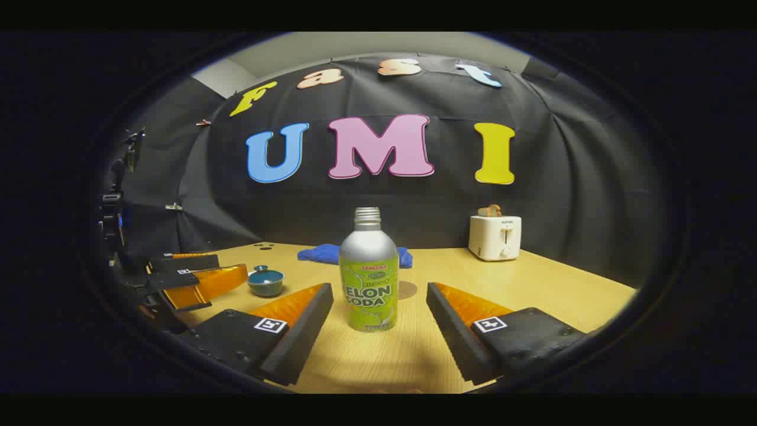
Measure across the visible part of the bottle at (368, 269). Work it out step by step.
Physical size: about 6.7 cm
Edges: (339, 269), (398, 269)
Size in the image = 398 - 339 = 59 px
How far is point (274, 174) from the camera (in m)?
0.668
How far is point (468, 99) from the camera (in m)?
0.565
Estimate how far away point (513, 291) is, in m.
0.297
